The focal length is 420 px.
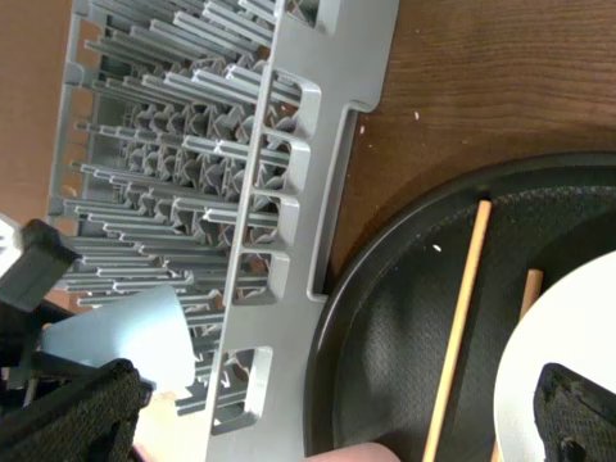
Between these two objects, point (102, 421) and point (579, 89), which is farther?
point (579, 89)

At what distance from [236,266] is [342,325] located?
101 millimetres

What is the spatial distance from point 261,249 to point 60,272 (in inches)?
4.56

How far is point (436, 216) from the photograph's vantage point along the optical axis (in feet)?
0.898

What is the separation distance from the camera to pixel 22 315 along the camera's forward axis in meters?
0.267

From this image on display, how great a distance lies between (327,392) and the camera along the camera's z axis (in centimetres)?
33.3

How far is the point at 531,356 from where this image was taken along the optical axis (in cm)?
21.8

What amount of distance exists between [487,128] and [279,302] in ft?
0.603

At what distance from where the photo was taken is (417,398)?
0.282 metres

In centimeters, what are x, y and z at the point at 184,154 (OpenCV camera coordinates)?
(-15.0, -9.3, 51.7)

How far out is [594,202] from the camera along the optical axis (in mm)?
210

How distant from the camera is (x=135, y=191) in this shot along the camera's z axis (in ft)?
1.895

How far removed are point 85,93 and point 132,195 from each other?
171mm

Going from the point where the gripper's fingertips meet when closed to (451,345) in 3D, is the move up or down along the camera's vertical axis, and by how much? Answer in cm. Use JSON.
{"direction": "down", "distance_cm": 3.9}

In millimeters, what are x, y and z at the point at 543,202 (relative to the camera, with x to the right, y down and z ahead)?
(135, -16, 229)

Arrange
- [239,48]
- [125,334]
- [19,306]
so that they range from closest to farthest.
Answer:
[19,306] < [125,334] < [239,48]

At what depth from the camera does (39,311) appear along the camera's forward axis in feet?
0.936

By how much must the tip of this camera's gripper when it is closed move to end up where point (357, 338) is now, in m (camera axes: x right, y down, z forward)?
(0.033, 0.049, 0.229)

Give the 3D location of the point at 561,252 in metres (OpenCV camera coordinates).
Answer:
(0.141, 0.012, 0.221)

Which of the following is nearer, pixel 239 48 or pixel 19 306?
pixel 19 306

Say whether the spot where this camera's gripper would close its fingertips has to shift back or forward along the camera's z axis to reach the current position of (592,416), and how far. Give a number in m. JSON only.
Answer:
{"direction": "back", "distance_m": 0.024}

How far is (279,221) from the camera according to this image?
0.298m

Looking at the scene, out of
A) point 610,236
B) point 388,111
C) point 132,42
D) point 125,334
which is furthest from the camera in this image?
point 132,42

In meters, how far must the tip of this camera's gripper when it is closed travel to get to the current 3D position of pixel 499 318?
0.187

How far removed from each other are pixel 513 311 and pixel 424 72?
177 millimetres

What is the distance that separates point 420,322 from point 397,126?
0.145 meters

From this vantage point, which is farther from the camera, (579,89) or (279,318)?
(279,318)
